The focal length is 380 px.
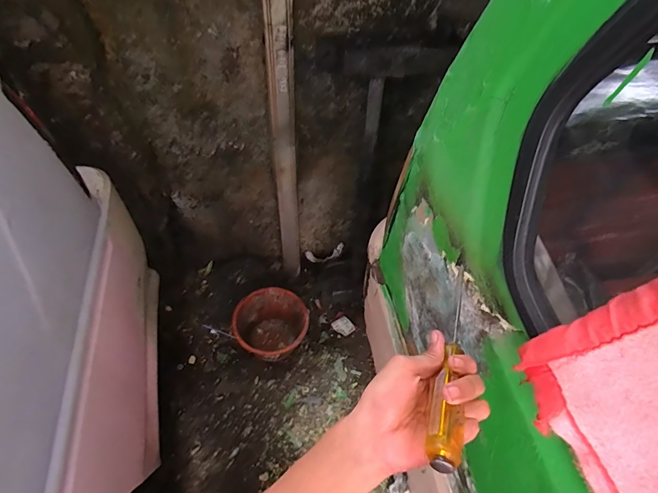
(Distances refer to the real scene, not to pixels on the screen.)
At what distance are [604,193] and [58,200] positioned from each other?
47.22 inches

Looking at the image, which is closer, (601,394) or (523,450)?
(601,394)

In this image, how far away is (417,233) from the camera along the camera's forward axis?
567 mm

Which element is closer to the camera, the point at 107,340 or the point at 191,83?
the point at 107,340

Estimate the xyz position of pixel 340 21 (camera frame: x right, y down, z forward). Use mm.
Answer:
(32, -599, 999)

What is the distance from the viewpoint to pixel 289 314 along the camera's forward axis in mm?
1560

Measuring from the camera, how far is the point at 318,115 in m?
1.22

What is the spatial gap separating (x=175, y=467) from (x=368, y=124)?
4.259 feet

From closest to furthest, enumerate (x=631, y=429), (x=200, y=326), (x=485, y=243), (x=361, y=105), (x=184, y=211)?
(x=631, y=429), (x=485, y=243), (x=361, y=105), (x=184, y=211), (x=200, y=326)

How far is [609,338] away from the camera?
27.9 cm

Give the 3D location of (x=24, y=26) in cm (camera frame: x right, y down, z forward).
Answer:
(-62.6, -45.3, 78.3)

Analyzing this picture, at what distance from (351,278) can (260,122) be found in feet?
2.50

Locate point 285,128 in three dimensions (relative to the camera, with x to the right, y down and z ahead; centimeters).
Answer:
(-13.0, -35.3, 112.6)

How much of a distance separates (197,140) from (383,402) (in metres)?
1.11

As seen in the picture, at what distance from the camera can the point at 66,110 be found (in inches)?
36.54

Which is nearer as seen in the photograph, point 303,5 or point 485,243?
point 485,243

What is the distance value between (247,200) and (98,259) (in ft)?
2.16

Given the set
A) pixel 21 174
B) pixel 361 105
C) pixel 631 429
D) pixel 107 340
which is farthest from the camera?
pixel 361 105

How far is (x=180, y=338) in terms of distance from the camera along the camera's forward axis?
1.53 m

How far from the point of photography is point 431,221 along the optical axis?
20.25 inches

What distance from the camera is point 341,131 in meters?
1.28

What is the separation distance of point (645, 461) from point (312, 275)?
1.45 m

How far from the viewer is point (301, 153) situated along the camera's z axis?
1321mm
